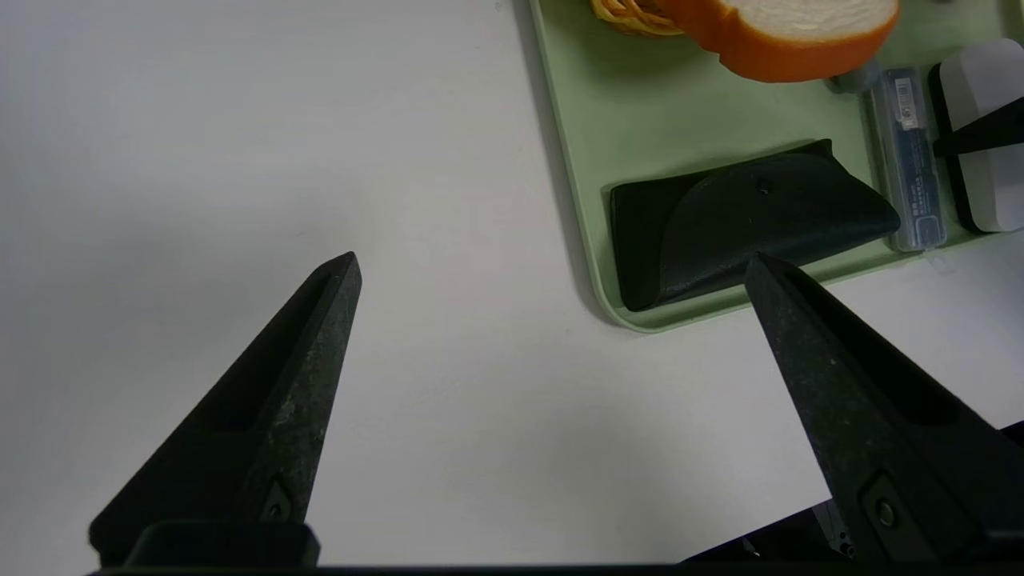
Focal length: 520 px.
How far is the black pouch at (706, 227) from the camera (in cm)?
31.5
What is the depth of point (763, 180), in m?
0.291
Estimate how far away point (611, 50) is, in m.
0.306
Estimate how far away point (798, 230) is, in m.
0.287
